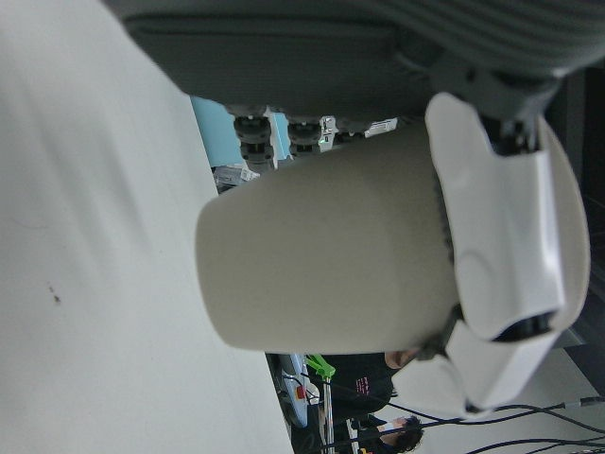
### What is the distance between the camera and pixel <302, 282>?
~11.2cm

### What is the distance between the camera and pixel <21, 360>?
~18.9cm

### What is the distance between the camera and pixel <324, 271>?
~10.9cm

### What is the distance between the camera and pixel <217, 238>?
~12.6cm

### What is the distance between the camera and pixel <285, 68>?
~7.9cm

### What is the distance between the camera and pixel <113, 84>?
~31.4cm

